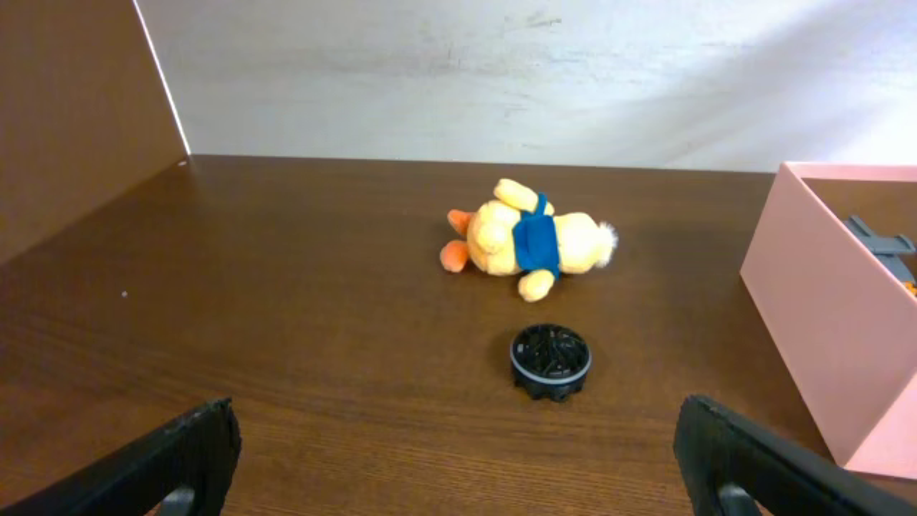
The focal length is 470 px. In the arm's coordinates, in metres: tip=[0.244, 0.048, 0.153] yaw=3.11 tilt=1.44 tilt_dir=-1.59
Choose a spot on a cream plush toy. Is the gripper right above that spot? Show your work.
Cream plush toy: pixel (520, 241)
Where the gripper would land: below the picture
Offset right in the picture ≈ 0.044 m
Offset up in the picture ≈ 0.263 m
Picture right, in the arm's axes = (cos(yaw), sin(yaw)) = (cos(3.11), sin(3.11)) = (-1.000, 0.032)
Picture up, in the arm's axes = (-sin(yaw), cos(yaw)) = (-0.032, -1.000)
Move = offset right * picture right + offset up * picture up = 0.044 * (-1.000, 0.032) + 0.263 * (-0.032, -1.000) = (-0.052, -0.262) m
New position = tip + move = (0.244, 0.048) + (-0.052, -0.262) = (0.192, -0.214) m
Distance to move = sqrt((-0.052)^2 + (-0.262)^2) = 0.267 m
Lined up (within 0.02 m)? 0.267 >= 0.02, so no
